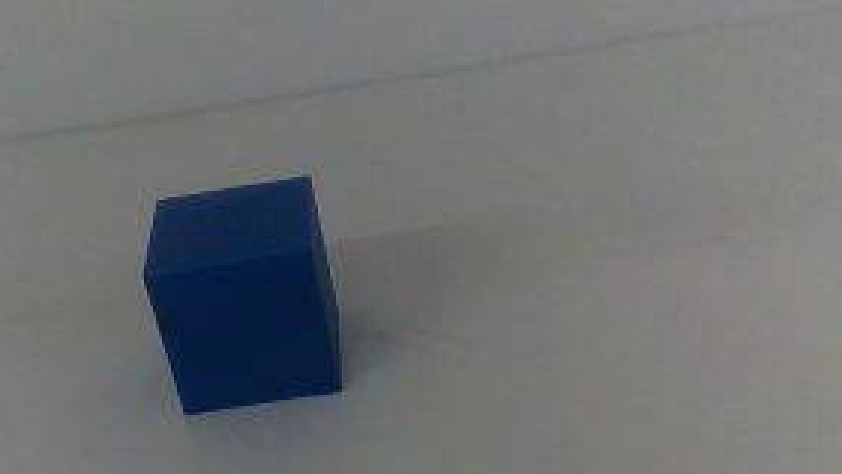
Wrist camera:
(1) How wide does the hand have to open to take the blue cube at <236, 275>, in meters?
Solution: 0.054 meters.
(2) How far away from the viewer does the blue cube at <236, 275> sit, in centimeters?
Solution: 39.2 centimeters.
